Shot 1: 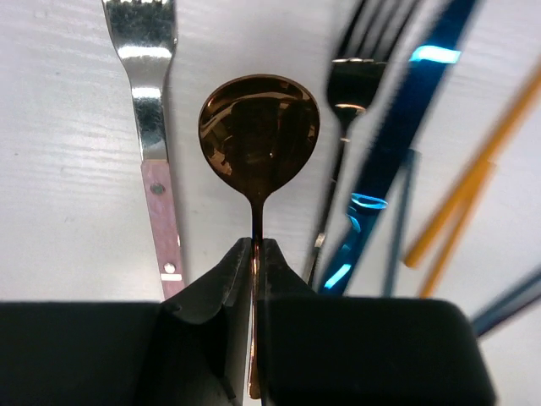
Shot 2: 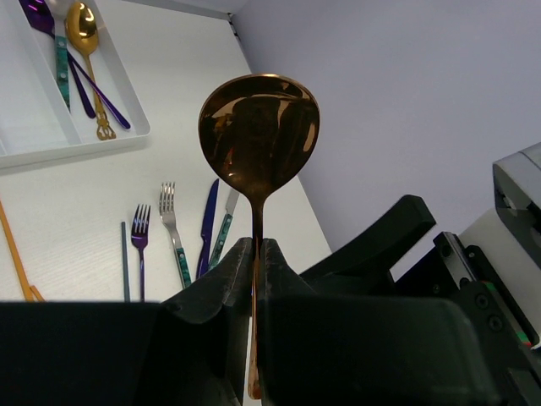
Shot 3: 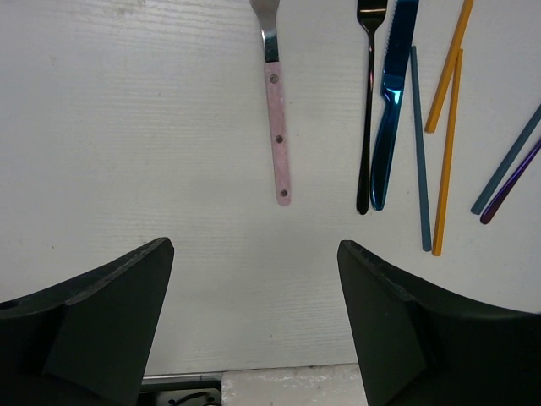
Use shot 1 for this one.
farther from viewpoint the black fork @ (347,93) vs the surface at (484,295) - The surface at (484,295)
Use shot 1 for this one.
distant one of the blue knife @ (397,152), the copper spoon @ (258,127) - The blue knife
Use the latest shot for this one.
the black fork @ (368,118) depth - 276 mm
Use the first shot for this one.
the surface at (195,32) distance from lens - 120 mm
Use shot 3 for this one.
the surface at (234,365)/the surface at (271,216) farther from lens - The surface at (234,365)
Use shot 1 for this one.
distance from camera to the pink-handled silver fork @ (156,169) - 141 mm
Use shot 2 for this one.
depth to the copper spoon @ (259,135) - 122 mm
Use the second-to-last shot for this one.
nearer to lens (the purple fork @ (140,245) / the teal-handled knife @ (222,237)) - The purple fork
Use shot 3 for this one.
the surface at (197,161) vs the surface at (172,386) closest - The surface at (197,161)
